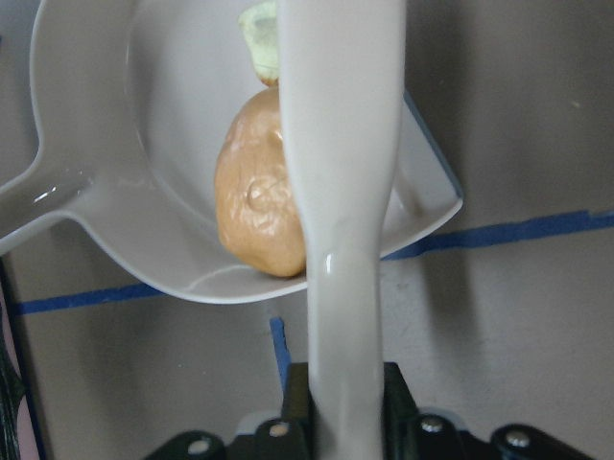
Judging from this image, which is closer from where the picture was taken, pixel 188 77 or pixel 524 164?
pixel 524 164

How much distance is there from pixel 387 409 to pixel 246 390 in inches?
6.98

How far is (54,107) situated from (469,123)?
24.2cm

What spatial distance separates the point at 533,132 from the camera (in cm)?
22.1

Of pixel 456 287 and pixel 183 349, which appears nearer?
pixel 456 287

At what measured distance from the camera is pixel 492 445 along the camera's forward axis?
0.361 feet

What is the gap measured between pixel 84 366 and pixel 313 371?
10.53 inches

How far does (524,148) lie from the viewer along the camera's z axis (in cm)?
22.3

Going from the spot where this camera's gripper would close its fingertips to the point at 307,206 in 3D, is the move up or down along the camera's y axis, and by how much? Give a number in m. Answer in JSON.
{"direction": "up", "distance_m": 0.065}

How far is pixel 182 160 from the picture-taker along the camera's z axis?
28.5cm

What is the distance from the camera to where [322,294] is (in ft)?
0.450

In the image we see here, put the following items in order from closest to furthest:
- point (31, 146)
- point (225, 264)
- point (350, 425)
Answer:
point (350, 425)
point (225, 264)
point (31, 146)

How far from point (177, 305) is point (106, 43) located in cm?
17.5

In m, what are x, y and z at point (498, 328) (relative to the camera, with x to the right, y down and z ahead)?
(0.100, 0.052, 0.236)

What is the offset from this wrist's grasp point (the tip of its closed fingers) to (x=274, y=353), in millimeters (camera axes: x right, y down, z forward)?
(-33, 20, 121)

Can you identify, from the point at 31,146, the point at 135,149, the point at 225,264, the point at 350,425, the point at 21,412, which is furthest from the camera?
the point at 21,412

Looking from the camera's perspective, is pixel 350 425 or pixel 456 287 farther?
pixel 456 287

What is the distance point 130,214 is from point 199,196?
0.042 m

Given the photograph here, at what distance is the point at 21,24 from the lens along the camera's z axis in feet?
1.058

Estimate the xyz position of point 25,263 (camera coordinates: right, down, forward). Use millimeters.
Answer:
(-220, 26, 345)

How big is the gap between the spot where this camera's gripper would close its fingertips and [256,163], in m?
0.103

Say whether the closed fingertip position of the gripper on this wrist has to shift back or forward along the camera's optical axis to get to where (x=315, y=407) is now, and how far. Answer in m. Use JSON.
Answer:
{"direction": "back", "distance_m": 0.025}

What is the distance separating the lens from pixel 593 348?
8.74 inches

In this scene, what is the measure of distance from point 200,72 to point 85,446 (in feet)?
0.961

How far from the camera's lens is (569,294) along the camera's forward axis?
0.223 m

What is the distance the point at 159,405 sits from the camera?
0.315 metres

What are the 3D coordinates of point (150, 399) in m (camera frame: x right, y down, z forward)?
(-0.113, 0.121, 0.317)
